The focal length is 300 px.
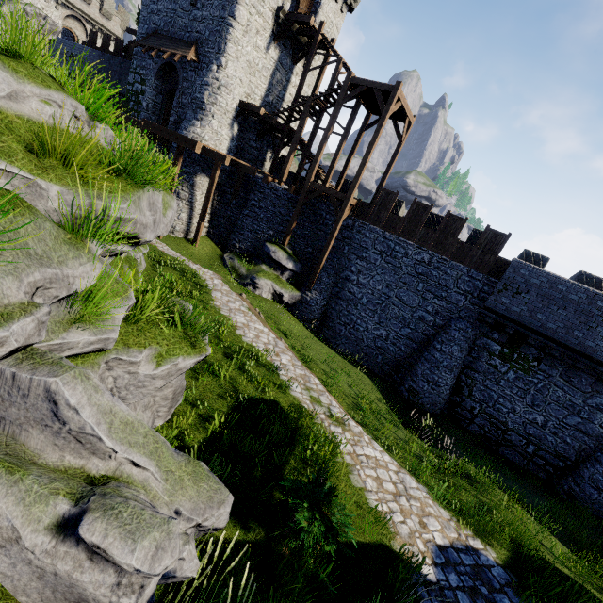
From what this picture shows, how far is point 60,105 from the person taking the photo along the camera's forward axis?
4535mm

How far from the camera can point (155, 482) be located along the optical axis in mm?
3125

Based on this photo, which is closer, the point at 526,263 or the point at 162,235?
the point at 162,235

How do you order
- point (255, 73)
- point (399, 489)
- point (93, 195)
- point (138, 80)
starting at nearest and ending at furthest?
point (93, 195) < point (399, 489) < point (255, 73) < point (138, 80)

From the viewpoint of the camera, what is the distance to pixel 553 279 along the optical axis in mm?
13609

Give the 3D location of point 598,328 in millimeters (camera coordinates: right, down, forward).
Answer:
(12786, 1155, 12969)

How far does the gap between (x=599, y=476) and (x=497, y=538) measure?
381 inches

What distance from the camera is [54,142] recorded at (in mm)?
3967

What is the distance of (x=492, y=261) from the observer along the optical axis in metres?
15.1

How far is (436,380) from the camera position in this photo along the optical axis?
15.6m

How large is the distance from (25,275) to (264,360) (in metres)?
7.72

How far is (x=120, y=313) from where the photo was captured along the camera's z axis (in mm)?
4117

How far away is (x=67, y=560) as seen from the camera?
2369 millimetres

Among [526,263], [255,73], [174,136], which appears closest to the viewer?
[526,263]

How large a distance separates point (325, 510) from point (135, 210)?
6.15 meters

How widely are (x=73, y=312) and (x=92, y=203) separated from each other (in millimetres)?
1463

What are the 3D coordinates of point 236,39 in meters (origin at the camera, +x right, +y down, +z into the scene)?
(-3.85, -15.64, 17.97)

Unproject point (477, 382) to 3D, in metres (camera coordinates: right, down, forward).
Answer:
(9.29, 4.26, 15.94)

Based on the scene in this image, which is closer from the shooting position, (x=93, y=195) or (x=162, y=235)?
(x=93, y=195)

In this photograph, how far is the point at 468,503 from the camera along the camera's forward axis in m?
7.88

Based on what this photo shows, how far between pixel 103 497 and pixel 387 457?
7.62 metres

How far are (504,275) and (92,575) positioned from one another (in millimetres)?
17029
